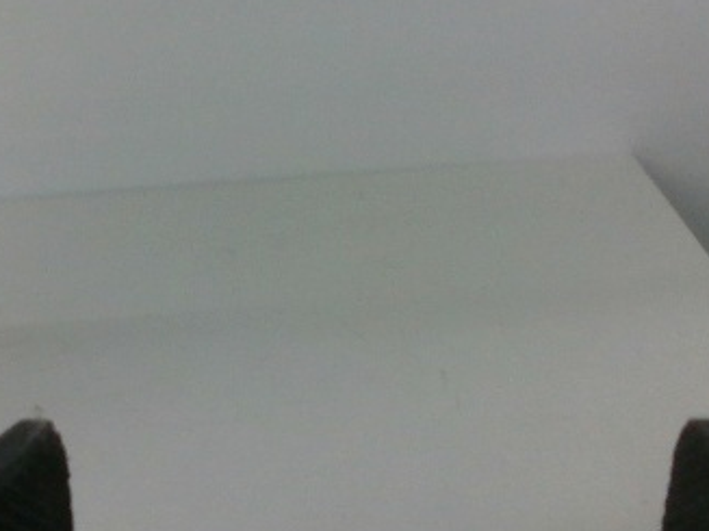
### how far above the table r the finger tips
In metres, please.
0.183

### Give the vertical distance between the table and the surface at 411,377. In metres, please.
0.000

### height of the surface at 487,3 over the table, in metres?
0.110

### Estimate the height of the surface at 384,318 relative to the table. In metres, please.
0.000

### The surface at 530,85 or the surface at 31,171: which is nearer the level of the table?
surface at 31,171

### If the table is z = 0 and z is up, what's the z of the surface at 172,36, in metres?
0.106

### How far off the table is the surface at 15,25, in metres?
0.120

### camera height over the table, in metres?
0.266

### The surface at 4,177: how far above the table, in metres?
0.019

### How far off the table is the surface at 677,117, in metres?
0.024

